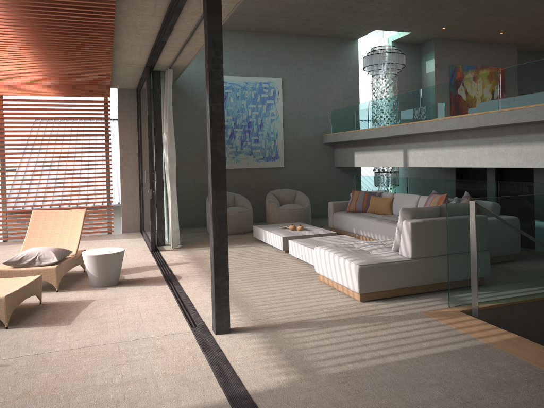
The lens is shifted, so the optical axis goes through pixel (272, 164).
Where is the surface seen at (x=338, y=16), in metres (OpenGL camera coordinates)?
(1.36, 3.03, -9.58)

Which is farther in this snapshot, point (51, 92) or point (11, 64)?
point (51, 92)

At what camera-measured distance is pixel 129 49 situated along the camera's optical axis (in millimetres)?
6407

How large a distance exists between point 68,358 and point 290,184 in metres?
7.75

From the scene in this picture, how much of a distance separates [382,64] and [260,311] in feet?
26.3

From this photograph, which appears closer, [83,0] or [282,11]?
[83,0]

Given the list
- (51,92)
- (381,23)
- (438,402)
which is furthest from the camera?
(381,23)

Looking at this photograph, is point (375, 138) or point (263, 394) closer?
point (263, 394)

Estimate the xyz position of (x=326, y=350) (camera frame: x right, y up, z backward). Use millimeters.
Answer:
(392, -1341, -3379)

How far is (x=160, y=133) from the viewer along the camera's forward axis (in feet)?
25.9

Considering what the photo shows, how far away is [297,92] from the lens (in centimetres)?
1092

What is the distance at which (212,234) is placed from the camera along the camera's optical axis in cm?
374

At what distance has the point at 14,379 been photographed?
10.2 feet

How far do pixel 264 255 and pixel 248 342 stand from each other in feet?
10.9

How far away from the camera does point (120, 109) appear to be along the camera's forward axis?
9614 millimetres

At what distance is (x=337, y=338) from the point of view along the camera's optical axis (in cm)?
360

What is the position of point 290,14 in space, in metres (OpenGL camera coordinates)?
(0.38, 3.00, -9.36)

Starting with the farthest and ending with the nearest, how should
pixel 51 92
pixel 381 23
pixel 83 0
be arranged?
pixel 381 23 → pixel 51 92 → pixel 83 0

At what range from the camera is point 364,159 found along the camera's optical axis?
9933 mm

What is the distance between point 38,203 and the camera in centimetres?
1185

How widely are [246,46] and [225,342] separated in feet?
26.3

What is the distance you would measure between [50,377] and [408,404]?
2.29 metres

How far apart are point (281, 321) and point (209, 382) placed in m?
1.14
